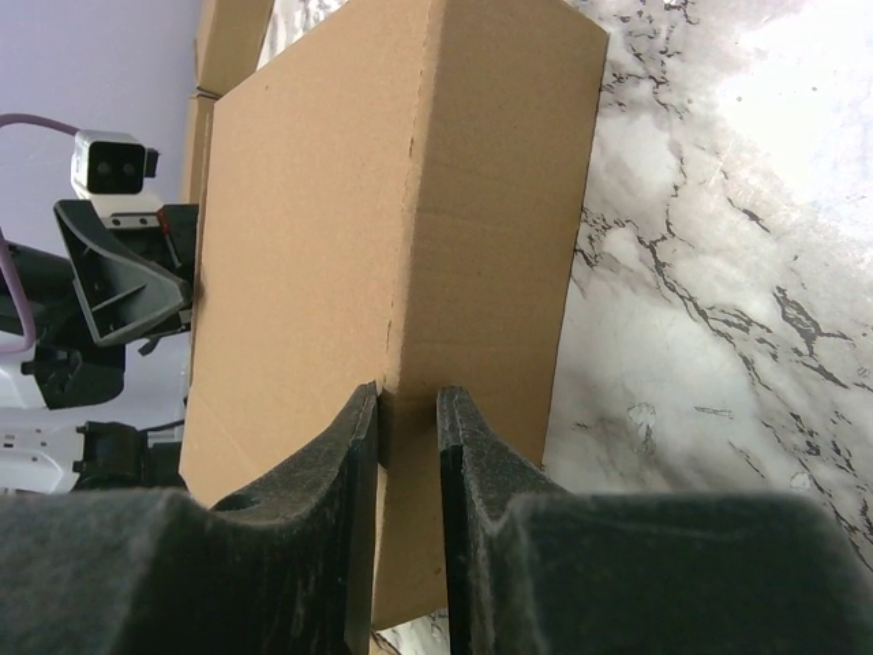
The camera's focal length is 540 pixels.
In the pointing direction, the distance still to close between the jaws and the cardboard at pixel (x=398, y=164) is four centimetres.
